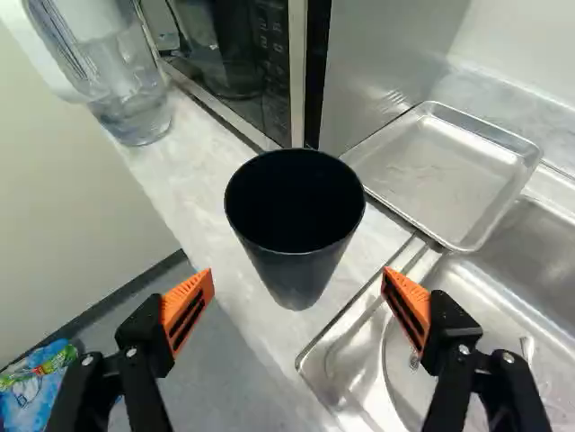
> Which object, the black cup at (297, 261) or the shallow metal tray at (441, 166), has more distance to the camera?
shallow metal tray
> Which object, pixel (319, 283) or pixel (448, 310), has more distance to the camera?
pixel (319, 283)
> Which object, pixel (314, 153) or pixel (349, 74), has more distance to the camera?
pixel (349, 74)
> Which object, pixel (70, 67) or pixel (180, 166), has more distance to the camera?
pixel (180, 166)
> how about pixel (342, 315), is it farther than 20 centimeters from the camera
(yes/no)
yes
> Between the black cup at (297, 261) and the shallow metal tray at (441, 166), how far is it? (in centimeters) Roughly is fine. Leave out the unit.
40
